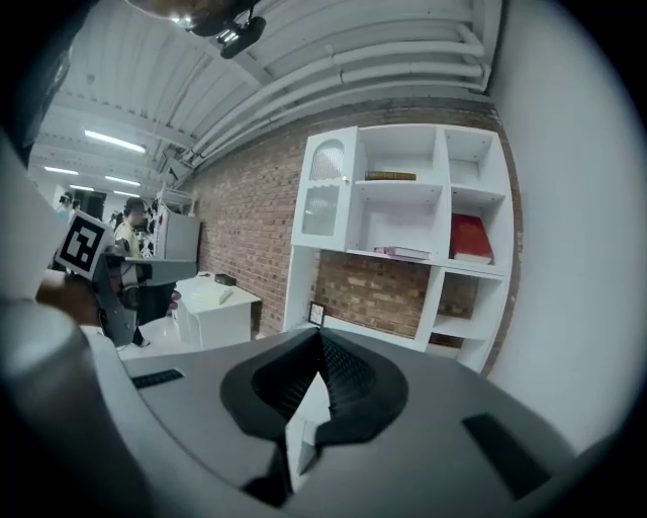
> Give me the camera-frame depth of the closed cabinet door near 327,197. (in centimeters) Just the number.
71.3
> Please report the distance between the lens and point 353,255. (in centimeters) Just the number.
96.2
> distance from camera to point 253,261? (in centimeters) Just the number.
140.8
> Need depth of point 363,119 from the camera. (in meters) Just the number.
0.943
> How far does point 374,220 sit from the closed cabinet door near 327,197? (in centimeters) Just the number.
31.5
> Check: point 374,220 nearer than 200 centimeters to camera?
Yes.
